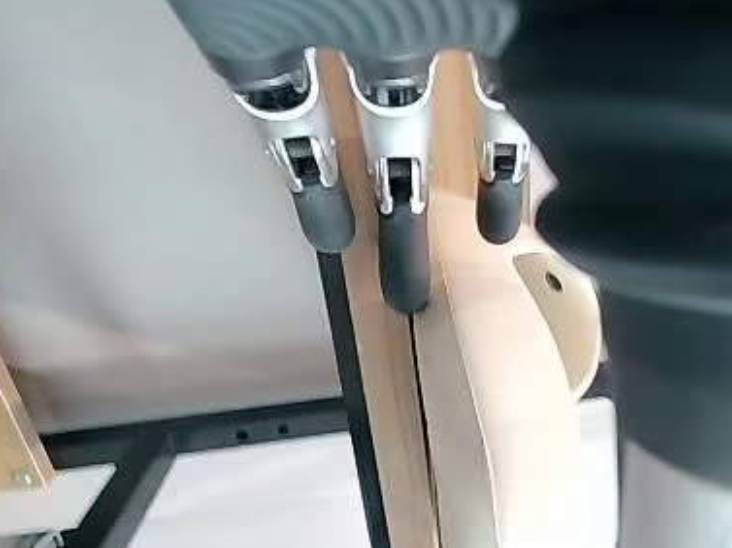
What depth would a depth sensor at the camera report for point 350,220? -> About 5.0 inches.
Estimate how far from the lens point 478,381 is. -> That's 5.1 inches.
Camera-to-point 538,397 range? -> It's 5.3 inches away.
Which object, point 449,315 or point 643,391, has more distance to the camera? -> It's point 449,315.
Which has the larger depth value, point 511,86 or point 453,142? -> The farther one is point 453,142.
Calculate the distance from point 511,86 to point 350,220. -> Just about 2.5 inches.
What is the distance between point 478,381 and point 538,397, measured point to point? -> Around 0.7 inches.
